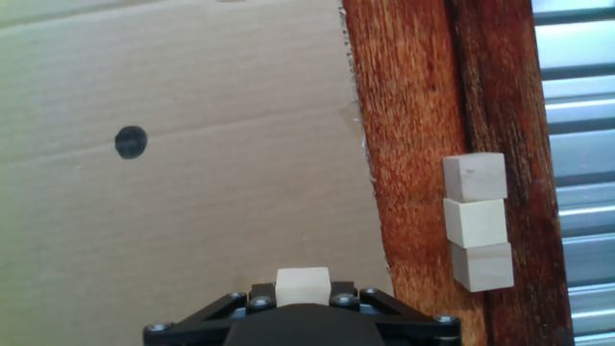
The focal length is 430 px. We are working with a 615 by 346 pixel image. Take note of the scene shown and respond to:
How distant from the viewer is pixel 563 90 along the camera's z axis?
0.316m

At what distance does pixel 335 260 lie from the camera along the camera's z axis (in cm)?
30.7

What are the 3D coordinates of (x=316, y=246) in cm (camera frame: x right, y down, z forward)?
(0.5, 5.5, 30.6)

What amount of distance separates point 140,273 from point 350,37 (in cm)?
21.8

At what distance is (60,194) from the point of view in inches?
11.60

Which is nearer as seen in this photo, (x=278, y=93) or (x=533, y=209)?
(x=278, y=93)

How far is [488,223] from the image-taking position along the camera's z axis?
0.288 metres

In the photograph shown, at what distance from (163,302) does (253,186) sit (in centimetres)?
10.1

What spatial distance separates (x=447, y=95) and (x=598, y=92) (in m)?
0.113

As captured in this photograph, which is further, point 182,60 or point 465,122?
point 465,122

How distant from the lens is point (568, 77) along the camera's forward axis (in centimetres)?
31.6

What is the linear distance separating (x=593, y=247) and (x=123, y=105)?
1.160 feet

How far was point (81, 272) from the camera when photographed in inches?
11.76

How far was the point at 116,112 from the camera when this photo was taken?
29.2 cm

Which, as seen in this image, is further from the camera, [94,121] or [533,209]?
[533,209]

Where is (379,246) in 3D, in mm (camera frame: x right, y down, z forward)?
(49, 55, 310)

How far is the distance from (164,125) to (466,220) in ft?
0.693

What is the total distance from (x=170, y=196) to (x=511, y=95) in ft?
0.824

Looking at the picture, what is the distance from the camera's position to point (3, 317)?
0.979ft

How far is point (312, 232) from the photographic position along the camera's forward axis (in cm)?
30.5

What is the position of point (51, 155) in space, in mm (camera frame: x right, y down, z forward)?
(-174, -9, 293)
